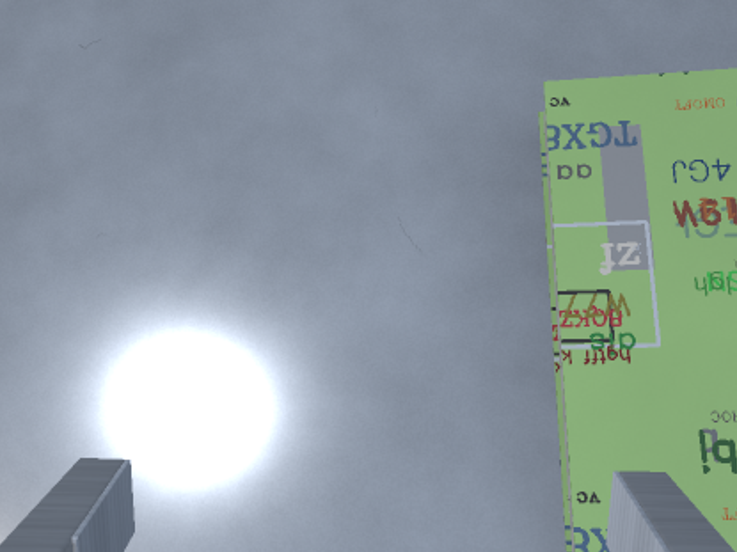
What distance separates point (563,283) from point (418,174) in millimeters? No need to be exact. Tell me briefly.
As the crow flies, point (563,283) to point (418,174) is 63 mm.
How far back from the lens is point (274,515) in millimeters? No need to be exact. Answer in a sentence.
Seen from the camera, point (274,515) lies at a depth of 227 mm.
Estimate the distance from the camera to point (563,283). In millimeters, please. No need to be exact. Tell me briefly.
Point (563,283) sits 216 mm from the camera.
From the camera's point of view, is point (190,167) more than 600 mm away? Answer yes or no.
no
Depth estimate for point (418,174), please. In millimeters, please. No need to be exact. Answer in a sentence.
The distance between the camera and point (418,174) comes out to 252 mm.
Where along the depth axis is point (457,515), counting from the camera in millimeters? No need to be exact. Tell me briefly.
The z-distance from the camera to point (457,515) is 221 mm.
